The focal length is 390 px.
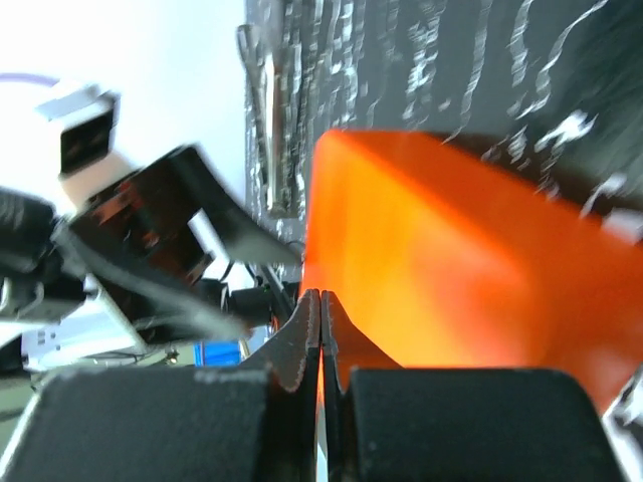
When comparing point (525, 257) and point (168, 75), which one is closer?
point (525, 257)

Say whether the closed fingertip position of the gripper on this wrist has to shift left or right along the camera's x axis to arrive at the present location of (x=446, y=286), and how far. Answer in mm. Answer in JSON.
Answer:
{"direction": "right", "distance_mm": 45}

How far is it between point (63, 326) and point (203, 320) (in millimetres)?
387

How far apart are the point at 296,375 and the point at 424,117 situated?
21.8cm

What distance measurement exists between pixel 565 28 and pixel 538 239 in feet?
0.308

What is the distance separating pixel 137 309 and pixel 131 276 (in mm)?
36

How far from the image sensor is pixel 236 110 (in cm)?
77.7

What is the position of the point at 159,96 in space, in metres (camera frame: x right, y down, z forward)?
(-0.307, -0.274, 0.720)

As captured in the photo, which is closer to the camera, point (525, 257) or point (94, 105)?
point (525, 257)

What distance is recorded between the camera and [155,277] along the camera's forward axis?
23.6 cm

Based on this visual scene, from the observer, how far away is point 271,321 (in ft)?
2.005

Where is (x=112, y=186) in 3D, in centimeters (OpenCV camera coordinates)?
(-14.4, -4.0, 26.3)

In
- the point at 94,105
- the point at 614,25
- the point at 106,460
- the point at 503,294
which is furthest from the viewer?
the point at 94,105

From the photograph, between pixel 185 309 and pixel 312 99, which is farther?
pixel 312 99

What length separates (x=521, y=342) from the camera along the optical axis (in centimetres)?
11.4

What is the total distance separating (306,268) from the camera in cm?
28.0

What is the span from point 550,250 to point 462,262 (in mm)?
28

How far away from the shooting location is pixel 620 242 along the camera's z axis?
142 mm

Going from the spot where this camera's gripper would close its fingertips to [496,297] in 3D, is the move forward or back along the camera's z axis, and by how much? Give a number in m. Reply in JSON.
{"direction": "back", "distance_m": 0.028}

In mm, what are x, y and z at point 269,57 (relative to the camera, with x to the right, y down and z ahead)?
(-69, -232, 483)

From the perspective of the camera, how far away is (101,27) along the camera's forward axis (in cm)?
64.7

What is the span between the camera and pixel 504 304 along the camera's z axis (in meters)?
0.119

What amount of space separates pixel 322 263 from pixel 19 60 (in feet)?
2.264

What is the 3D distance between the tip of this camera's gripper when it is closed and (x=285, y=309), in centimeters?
42.8

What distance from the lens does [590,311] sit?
11.6cm

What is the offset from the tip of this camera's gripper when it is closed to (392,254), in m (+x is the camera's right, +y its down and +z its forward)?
(0.031, -0.015, 0.026)

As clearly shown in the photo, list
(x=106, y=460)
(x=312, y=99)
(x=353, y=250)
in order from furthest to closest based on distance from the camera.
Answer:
1. (x=312, y=99)
2. (x=353, y=250)
3. (x=106, y=460)
